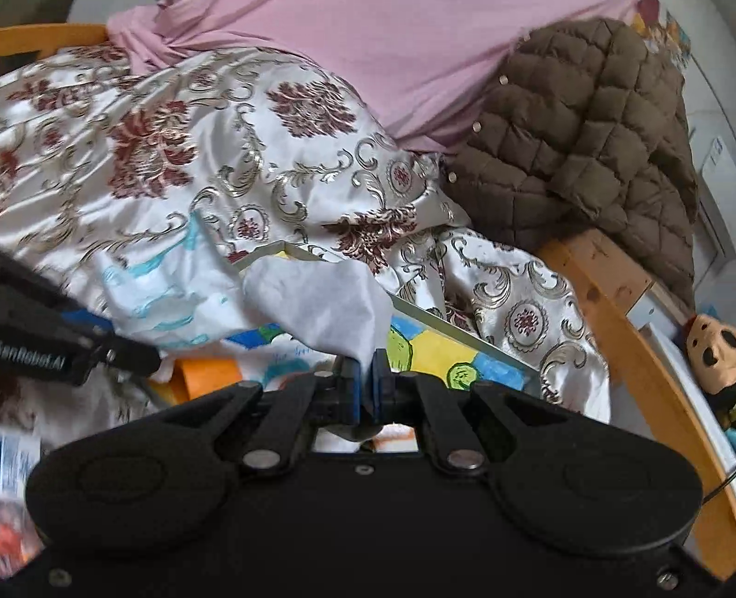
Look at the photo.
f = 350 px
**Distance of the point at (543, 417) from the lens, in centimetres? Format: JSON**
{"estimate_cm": 7.3}

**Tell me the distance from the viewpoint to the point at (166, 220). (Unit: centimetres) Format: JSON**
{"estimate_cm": 38.7}

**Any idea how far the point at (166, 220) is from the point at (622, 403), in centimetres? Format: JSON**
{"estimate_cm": 65.4}

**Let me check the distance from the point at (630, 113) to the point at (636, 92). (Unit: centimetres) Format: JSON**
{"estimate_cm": 5.8}

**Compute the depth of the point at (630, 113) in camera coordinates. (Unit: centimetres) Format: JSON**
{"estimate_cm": 42.2}

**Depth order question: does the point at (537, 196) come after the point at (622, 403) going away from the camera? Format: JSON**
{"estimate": true}

